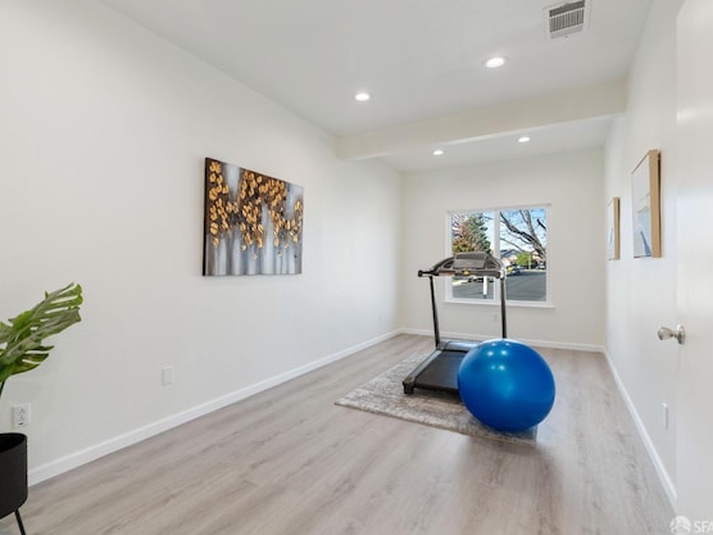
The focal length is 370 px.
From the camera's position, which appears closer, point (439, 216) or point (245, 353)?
point (245, 353)

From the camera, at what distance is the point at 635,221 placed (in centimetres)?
270

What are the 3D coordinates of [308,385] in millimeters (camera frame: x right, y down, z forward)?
(-481, 1170, 3689)

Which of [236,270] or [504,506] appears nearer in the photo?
[504,506]

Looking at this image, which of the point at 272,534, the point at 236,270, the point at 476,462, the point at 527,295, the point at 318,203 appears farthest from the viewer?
the point at 527,295

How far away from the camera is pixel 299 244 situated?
394cm

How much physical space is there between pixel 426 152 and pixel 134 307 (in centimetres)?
417

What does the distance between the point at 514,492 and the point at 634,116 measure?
9.18 ft

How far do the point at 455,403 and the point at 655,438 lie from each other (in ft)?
4.47

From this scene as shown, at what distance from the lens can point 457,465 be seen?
7.44 feet

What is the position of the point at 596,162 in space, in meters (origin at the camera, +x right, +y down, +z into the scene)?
(3.29, -1.44, 5.20)

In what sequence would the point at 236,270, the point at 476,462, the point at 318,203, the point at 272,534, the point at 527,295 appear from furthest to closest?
the point at 527,295
the point at 318,203
the point at 236,270
the point at 476,462
the point at 272,534

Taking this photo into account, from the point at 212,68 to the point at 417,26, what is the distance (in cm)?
166

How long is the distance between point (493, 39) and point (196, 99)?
7.40ft

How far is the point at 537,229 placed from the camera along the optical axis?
225 inches

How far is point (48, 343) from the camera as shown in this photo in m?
2.06

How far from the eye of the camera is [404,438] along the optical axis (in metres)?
2.62

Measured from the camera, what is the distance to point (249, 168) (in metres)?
3.34

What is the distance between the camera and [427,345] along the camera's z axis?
18.0 feet

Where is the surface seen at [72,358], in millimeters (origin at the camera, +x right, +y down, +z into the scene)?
(-1662, 532, 2134)

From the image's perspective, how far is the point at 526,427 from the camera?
2.61 m

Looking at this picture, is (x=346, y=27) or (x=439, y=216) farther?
(x=439, y=216)

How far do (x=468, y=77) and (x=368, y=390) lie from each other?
293cm
